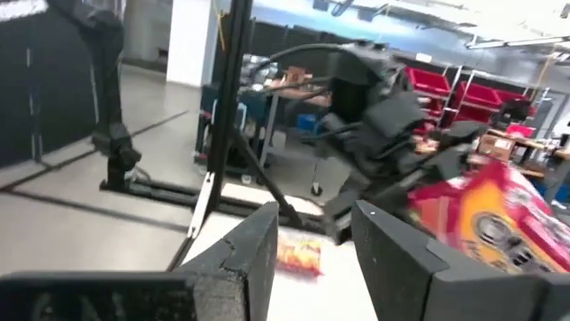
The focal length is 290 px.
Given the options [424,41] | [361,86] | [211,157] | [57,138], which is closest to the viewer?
[361,86]

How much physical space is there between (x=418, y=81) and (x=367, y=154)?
176.06 inches

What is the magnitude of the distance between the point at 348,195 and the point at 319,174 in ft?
10.668

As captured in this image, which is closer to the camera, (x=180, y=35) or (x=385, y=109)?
(x=385, y=109)

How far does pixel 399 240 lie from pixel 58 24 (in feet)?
10.740

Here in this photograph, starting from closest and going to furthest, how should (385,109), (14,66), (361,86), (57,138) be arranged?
(385,109) < (361,86) < (14,66) < (57,138)

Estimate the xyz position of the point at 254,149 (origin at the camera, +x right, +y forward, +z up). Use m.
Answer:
(-0.306, 2.925, 0.113)

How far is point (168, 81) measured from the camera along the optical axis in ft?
18.508

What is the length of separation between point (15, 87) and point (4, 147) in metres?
0.455

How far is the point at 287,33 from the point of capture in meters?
4.460

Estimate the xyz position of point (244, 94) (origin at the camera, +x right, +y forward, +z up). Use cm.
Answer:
(-37.1, 267.5, 60.6)

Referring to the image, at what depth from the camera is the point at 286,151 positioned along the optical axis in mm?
3157

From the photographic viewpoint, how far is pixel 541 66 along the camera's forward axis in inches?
171.08

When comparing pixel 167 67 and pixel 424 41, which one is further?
pixel 167 67

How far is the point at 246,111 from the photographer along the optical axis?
2.649 metres

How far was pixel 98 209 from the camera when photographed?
6.599ft

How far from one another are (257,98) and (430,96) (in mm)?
2805

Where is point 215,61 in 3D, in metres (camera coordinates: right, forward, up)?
(-1.131, 4.760, 1.610)

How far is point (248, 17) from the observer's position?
596mm

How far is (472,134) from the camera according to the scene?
0.287 meters

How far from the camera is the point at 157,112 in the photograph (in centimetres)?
442.4

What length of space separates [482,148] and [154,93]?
506.3cm

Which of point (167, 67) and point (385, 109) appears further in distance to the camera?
point (167, 67)
